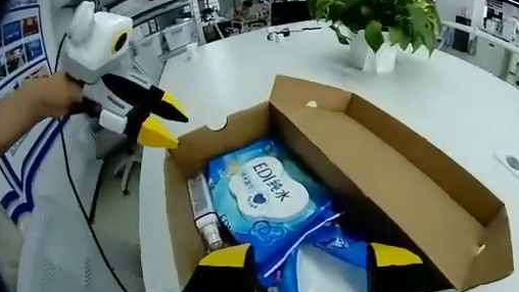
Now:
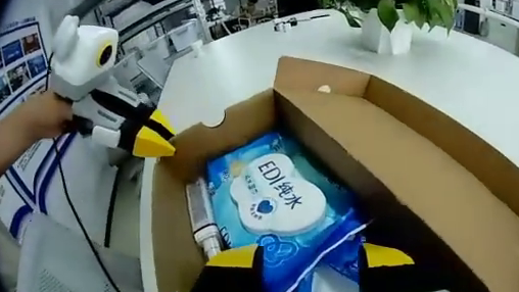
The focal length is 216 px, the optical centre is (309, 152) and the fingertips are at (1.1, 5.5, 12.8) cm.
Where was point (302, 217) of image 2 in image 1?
[290, 208]
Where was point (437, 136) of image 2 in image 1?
[407, 150]
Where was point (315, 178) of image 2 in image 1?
[300, 177]
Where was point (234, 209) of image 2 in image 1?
[232, 200]
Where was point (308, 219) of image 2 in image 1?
[294, 209]
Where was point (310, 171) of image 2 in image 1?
[296, 172]
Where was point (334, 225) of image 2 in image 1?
[314, 214]
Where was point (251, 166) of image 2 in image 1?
[247, 166]
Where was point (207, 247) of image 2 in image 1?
[207, 232]
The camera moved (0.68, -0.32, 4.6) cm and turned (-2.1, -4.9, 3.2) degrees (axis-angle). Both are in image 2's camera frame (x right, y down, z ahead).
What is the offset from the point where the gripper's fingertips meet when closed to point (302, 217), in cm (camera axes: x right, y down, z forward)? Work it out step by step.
Same point in image 1: (290, 208)
Lens distortion: small
With the camera's turn undone = (290, 208) rotated by (2.1, 4.9, -3.2) degrees = (311, 200)
Shift in y = 200 − 217 = -17 px
Pixels from centre = 200 − 152 = 48 px
Depth = (focal length × move down − pixels from centre × move ahead) / shift = (216 × (-0.32) − 48 × 4.6) / (-17) = (-69.12 − 220.8) / (-17) = -289.92 / (-17) = 17.1 cm
Right of the camera ≈ -0.6 cm
Down from the camera ≈ 5.4 cm
From the fingertips = (right, down, depth) − fingertips = (-0.6, 5.4, 17.1) − (1.1, 5.5, 12.8) = (-1.7, -0.1, 4.3) cm
Between the fingers? no
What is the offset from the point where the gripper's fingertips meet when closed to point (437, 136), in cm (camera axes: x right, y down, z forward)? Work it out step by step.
Same point in image 1: (407, 150)
Lens distortion: too large to triangulate
Depth ≈ 22.4 cm
Right of the camera ≈ 15.2 cm
Down from the camera ≈ -1.9 cm
From the fingertips = (right, down, depth) − fingertips = (15.2, -1.9, 22.4) − (1.1, 5.5, 12.8) = (14.1, -7.4, 9.6) cm
Between the fingers? no
